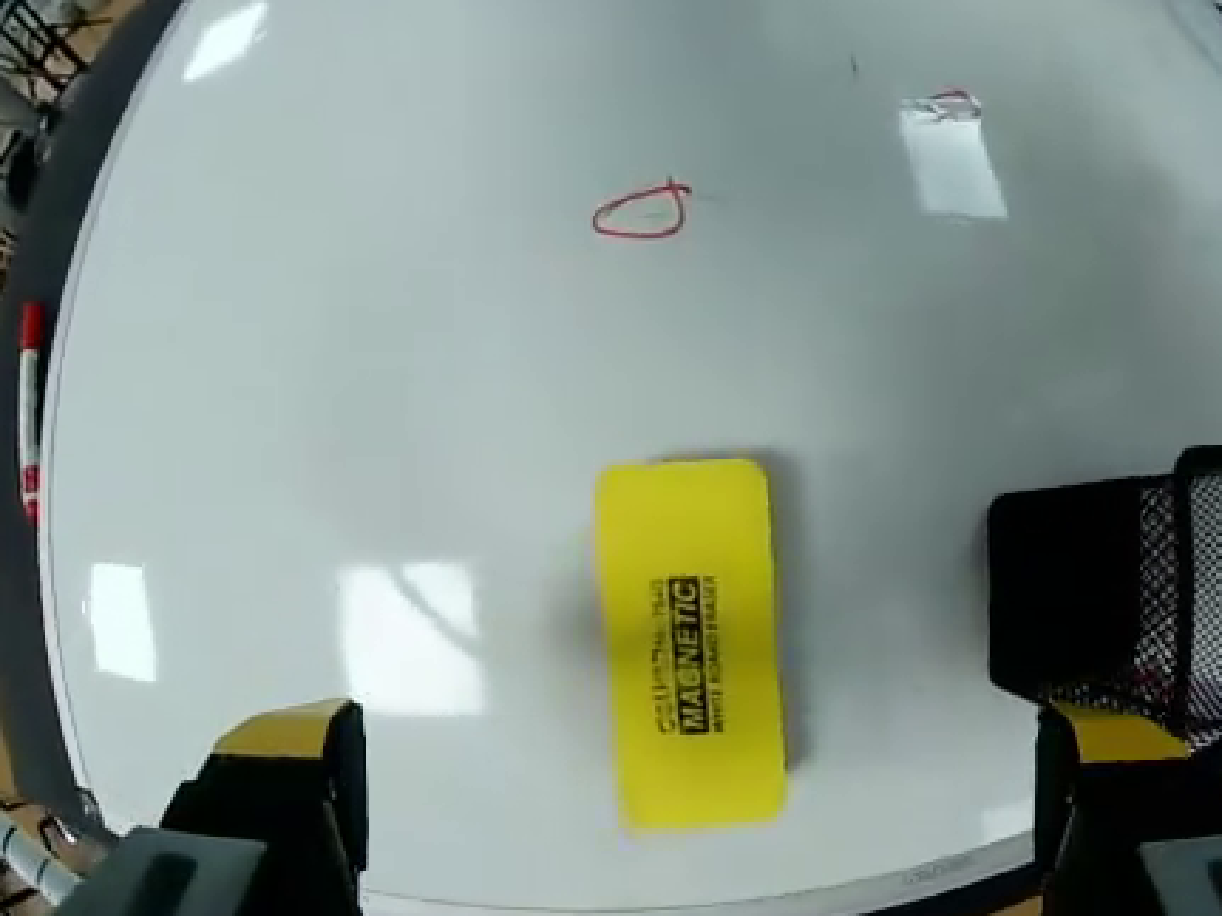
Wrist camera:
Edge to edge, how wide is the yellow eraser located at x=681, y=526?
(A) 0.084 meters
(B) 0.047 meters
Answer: B
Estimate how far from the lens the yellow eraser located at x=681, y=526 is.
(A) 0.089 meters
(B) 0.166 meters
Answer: B
